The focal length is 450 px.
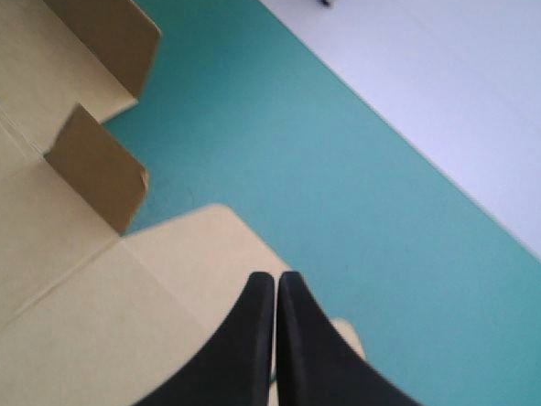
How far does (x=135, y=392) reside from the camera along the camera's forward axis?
1.163ft

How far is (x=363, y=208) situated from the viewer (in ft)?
1.668

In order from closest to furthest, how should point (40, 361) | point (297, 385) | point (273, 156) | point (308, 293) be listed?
point (297, 385) → point (308, 293) → point (40, 361) → point (273, 156)

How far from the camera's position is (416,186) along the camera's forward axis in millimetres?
554

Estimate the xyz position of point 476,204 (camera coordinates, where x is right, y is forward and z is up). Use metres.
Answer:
(0.268, 0.592, -0.002)

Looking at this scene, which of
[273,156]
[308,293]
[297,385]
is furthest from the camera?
[273,156]

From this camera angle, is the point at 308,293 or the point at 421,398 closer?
the point at 308,293

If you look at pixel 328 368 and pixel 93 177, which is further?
pixel 93 177

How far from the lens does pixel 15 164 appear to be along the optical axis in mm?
377

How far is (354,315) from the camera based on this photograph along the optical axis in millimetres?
455

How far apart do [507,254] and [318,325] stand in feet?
1.831

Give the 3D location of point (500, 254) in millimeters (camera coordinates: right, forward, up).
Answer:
(283, 564, -63)

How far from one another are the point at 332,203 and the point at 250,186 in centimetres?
9.6

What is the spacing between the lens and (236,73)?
1.678 ft

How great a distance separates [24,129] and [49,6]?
143mm

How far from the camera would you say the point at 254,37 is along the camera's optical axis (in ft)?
1.788

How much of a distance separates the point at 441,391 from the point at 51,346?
14.19 inches

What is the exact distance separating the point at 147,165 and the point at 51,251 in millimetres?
112

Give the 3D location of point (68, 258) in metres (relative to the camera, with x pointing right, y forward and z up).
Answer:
(-0.163, 0.369, -0.044)

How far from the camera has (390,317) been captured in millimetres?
467

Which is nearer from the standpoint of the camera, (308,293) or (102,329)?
(308,293)

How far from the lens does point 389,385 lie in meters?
0.073

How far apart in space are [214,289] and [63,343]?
0.126m
